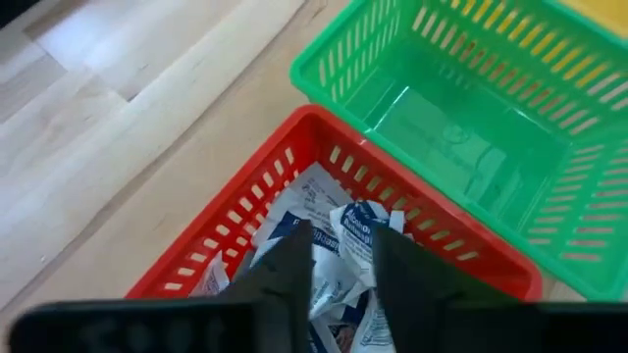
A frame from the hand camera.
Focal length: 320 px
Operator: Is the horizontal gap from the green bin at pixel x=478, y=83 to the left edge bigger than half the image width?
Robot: yes
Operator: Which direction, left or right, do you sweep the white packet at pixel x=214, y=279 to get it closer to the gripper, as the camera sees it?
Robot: right
